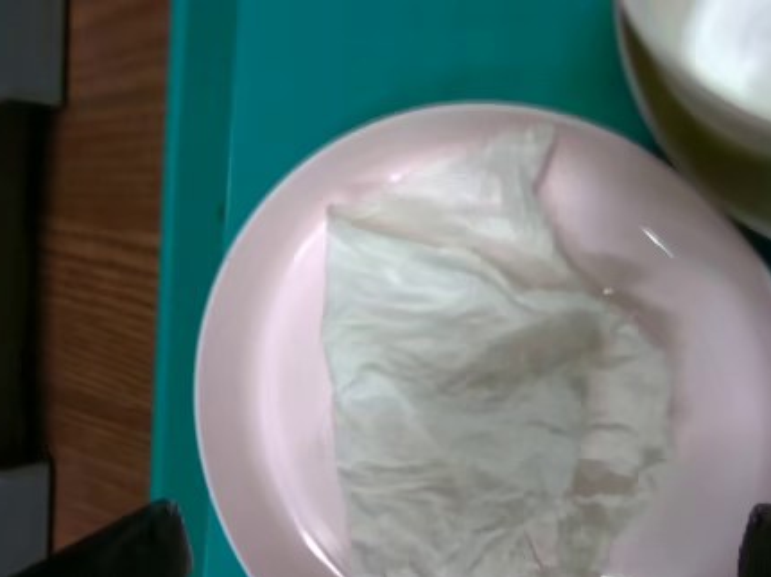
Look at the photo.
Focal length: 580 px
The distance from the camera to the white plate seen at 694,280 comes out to 150 mm.
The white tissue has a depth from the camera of 168 mm.
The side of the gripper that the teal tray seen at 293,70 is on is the left.
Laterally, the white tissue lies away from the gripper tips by 11 mm to the right.
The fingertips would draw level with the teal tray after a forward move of 145 mm.
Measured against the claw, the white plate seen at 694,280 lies right.
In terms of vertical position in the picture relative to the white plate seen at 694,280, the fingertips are further down.
